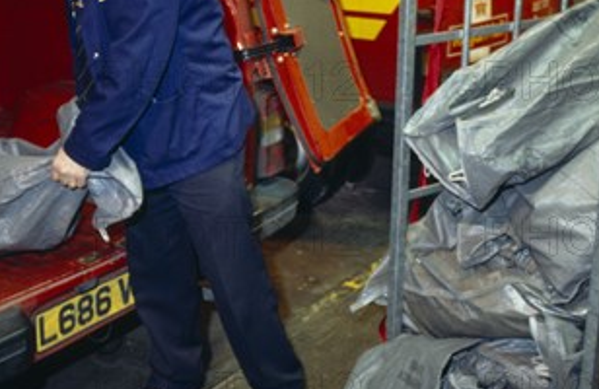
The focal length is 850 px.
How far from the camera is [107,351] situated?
3.65 meters

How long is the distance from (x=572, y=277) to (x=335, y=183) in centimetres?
233

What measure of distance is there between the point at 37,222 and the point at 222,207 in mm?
641

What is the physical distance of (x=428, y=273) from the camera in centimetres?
278

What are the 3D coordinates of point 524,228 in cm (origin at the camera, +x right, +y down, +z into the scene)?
(66, 10, 253)

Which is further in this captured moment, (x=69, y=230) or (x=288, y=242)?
(x=288, y=242)

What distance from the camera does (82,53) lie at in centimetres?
253

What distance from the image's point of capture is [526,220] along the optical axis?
8.30 feet

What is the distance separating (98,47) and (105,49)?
5 centimetres

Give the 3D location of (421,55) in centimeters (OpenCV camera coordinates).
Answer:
(69, -79, 476)

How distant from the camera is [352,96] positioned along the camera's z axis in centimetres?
366

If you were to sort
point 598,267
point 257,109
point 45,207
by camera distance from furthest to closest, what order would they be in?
point 257,109 > point 45,207 > point 598,267

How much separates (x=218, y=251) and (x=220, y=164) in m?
0.28

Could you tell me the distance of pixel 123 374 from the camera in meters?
3.49

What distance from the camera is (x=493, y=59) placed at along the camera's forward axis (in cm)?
246

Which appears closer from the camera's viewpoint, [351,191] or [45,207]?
[45,207]

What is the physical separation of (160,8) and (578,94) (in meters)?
1.20

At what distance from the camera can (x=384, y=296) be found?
2969mm

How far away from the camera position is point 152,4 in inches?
88.8

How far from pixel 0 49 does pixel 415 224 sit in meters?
2.75

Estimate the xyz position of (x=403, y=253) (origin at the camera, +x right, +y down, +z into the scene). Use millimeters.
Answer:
(336, 189, 2774)

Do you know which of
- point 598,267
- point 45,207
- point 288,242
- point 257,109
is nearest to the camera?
point 598,267

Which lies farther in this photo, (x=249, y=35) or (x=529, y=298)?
(x=249, y=35)
